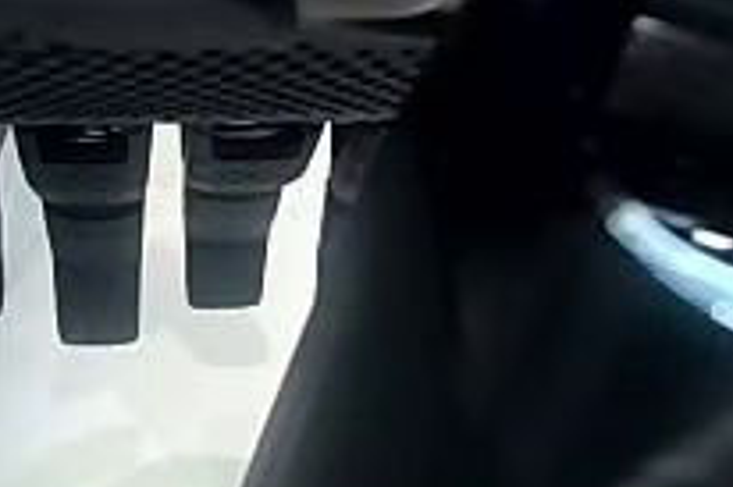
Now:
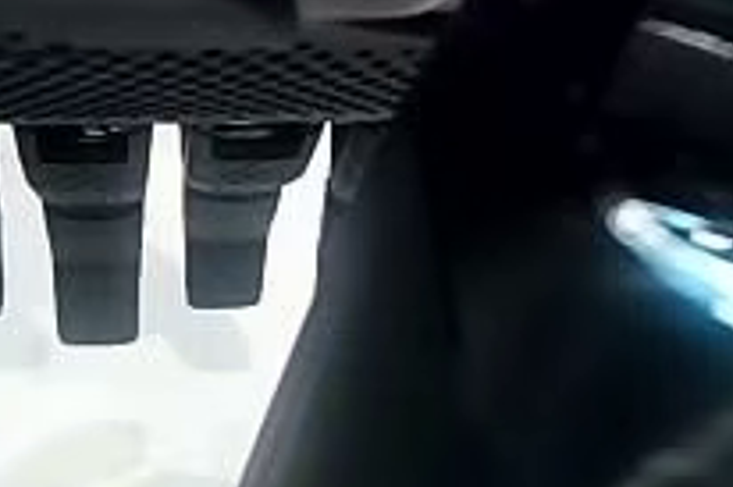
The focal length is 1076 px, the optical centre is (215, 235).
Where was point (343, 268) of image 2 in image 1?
on the gripper
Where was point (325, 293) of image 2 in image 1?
on the gripper
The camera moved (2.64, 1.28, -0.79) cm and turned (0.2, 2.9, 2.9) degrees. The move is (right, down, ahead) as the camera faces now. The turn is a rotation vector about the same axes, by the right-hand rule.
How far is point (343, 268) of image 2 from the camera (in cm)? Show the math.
Same point in image 1: it moves with the camera, so can't triangulate
Depth ≈ 7.9 cm
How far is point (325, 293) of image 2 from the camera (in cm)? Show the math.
Same point in image 1: it moves with the camera, so can't triangulate
Depth ≈ 8.1 cm
